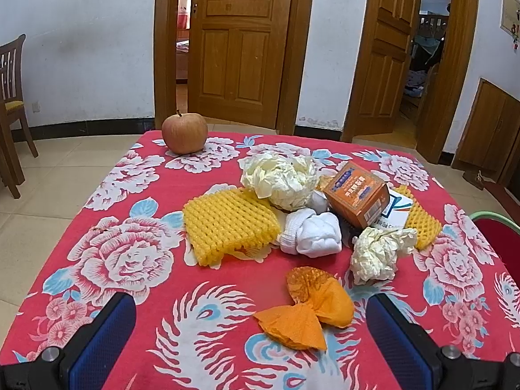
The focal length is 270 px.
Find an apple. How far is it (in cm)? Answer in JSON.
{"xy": [184, 133], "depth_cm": 37.3}
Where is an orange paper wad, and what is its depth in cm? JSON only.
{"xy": [308, 313], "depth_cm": 18.4}
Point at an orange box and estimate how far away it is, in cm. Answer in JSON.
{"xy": [357, 193], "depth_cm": 24.2}
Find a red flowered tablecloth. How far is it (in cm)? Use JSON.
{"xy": [150, 367], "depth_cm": 15.3}
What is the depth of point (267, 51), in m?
1.696
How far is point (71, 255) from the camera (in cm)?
22.0
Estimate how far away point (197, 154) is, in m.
0.408
